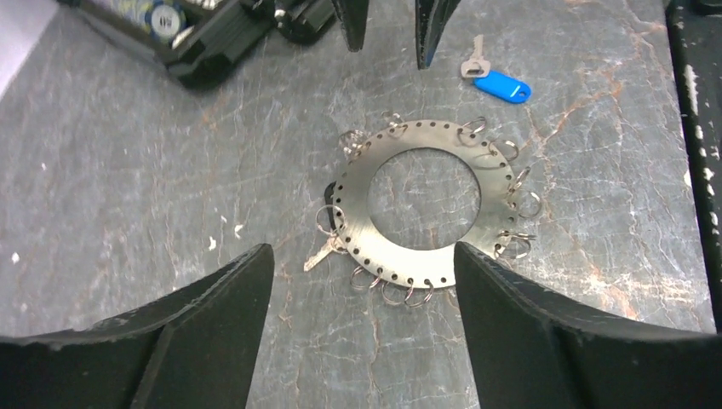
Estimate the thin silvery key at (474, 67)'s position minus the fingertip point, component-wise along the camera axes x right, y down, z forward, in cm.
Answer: (9.6, -13.8, 17.0)
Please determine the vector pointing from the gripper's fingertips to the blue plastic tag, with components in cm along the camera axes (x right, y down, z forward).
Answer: (11.9, -11.5, 15.4)
